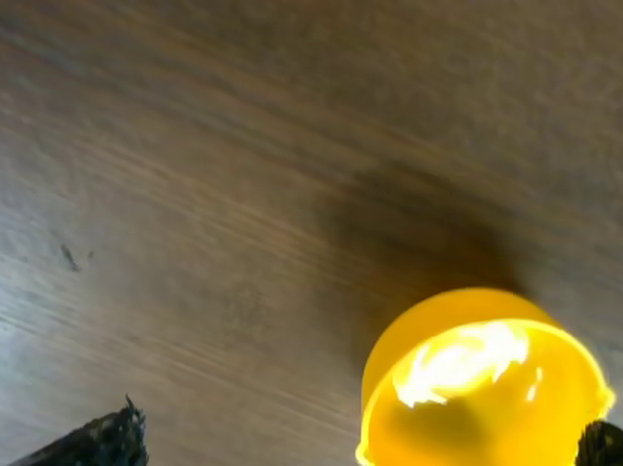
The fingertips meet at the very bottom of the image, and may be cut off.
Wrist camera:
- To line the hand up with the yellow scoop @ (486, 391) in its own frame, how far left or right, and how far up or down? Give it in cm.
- 3.8 cm to the right / 3.1 cm down
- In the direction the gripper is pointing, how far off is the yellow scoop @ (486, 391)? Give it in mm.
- 53 mm
